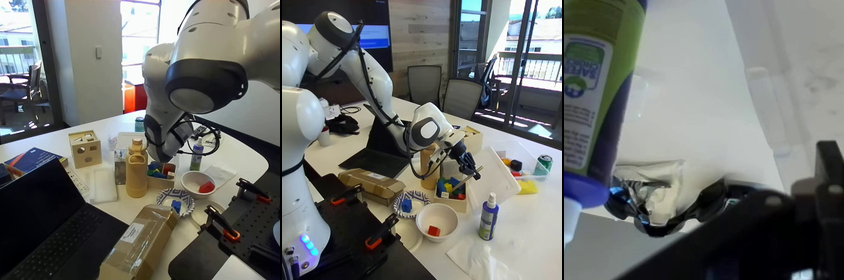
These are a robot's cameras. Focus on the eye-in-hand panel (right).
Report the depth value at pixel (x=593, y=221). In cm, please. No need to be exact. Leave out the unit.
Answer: 187
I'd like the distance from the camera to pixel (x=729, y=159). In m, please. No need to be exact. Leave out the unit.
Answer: 0.52
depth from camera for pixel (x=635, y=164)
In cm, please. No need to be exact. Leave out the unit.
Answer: 55
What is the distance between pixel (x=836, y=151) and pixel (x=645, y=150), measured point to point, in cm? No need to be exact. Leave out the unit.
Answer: 38
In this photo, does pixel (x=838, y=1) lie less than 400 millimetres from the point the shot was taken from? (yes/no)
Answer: Yes.
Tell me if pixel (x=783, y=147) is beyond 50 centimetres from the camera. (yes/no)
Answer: No.
